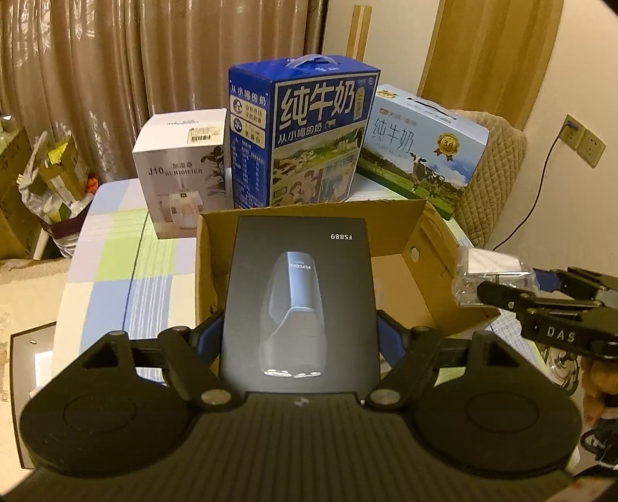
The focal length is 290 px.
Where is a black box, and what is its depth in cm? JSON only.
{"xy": [299, 326], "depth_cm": 12.9}
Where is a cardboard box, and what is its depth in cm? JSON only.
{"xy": [421, 150], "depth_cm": 53.8}
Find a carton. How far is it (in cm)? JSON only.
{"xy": [179, 148], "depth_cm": 35.3}
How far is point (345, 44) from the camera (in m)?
0.90
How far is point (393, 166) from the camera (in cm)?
60.2
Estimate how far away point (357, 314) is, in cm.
13.5
